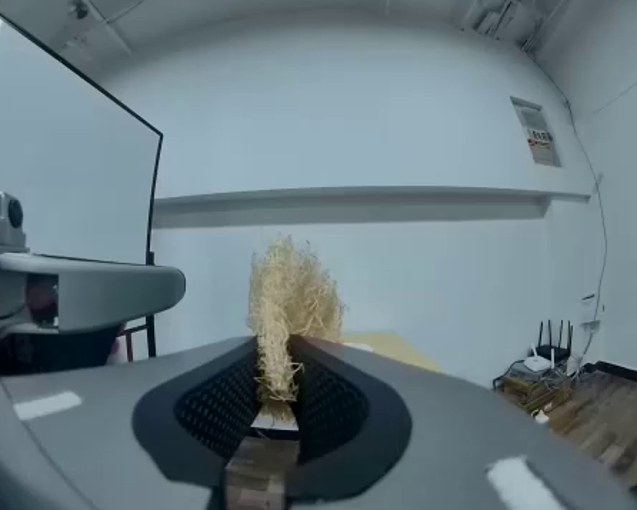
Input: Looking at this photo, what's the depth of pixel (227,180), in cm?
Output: The camera is 99.9 centimeters from pixel (227,180).
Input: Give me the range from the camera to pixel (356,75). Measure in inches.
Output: Depth: 42.0 inches.
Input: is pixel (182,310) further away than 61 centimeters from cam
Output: Yep
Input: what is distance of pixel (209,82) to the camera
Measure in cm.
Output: 102.9 centimeters, roughly.
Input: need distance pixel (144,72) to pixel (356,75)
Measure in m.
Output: Roughly 1.662 meters in a straight line.
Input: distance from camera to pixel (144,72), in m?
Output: About 1.021 meters.
